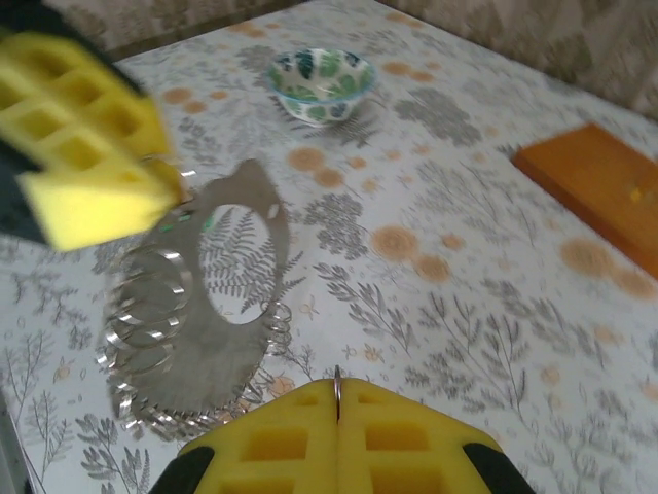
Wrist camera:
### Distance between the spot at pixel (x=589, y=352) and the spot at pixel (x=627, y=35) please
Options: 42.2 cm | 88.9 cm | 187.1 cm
42.2 cm

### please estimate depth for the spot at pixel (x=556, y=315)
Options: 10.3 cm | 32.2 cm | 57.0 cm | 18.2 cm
32.2 cm

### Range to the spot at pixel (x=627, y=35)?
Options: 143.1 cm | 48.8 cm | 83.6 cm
48.8 cm

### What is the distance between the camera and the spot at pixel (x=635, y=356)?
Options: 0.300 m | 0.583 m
0.300 m

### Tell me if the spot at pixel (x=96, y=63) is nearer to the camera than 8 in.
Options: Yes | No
Yes

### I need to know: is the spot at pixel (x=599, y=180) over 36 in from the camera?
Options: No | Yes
No

